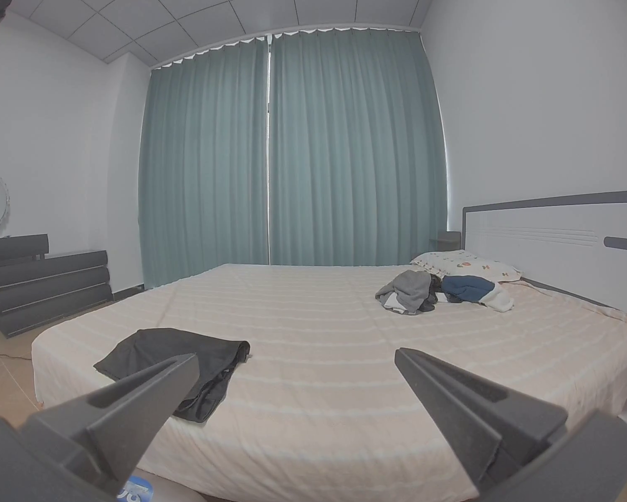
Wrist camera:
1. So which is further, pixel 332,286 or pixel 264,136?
pixel 264,136
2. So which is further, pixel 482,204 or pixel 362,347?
pixel 482,204
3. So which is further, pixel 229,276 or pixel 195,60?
pixel 195,60
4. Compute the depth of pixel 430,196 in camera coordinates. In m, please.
around 1.84 m
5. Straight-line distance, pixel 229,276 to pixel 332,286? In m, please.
around 0.64 m
